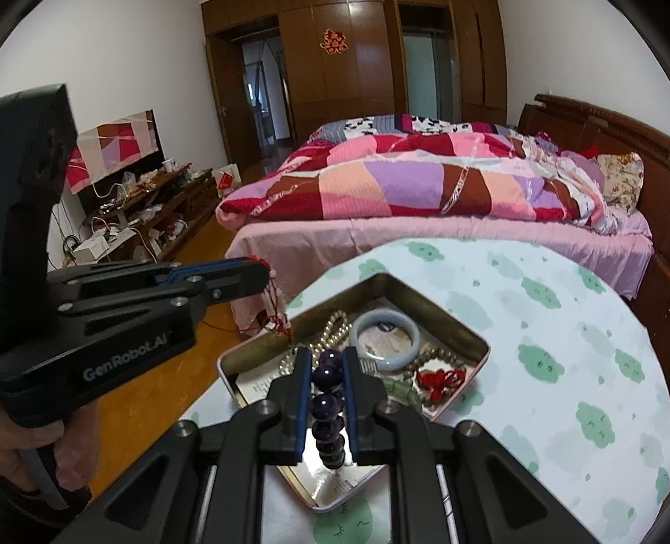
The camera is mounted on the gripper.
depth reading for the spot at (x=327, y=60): 236.1 cm
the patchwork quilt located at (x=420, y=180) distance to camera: 79.1 cm
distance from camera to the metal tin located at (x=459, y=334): 23.7 cm
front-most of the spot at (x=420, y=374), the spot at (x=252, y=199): the spot at (x=420, y=374)
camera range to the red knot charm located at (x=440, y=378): 21.6 cm
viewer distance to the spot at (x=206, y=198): 206.7 cm
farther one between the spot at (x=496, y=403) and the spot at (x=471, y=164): the spot at (x=471, y=164)
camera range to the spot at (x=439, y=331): 26.1 cm
